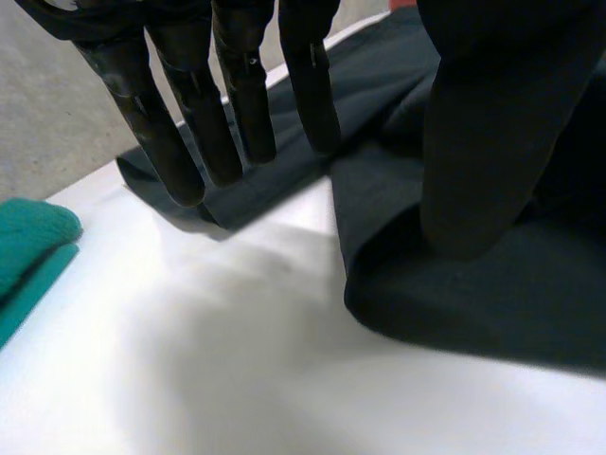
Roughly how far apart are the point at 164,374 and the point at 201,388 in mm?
23

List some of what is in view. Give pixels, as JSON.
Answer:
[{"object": "cloth", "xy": [492, 285]}]

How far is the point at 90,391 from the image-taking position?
168 millimetres

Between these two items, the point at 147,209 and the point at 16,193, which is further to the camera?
the point at 16,193

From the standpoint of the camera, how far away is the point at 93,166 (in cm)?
58.7

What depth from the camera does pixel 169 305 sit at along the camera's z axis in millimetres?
201

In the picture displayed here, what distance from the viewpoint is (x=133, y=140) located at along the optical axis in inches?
24.47

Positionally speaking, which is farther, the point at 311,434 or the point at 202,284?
the point at 202,284

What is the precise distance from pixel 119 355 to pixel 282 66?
2.334 feet

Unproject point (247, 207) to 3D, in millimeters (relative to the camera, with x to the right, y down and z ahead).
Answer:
(-37, -16, 246)

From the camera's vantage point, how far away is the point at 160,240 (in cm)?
27.0

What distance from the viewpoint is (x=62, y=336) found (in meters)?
0.211

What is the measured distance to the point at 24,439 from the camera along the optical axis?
0.157 metres

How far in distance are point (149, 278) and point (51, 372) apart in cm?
6.9

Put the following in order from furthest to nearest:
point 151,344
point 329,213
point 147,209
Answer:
1. point 147,209
2. point 329,213
3. point 151,344

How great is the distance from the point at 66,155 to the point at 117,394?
1.708 feet

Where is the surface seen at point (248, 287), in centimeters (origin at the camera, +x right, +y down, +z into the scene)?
(-2.9, 3.0, 19.3)

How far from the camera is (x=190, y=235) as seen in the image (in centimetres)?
25.8
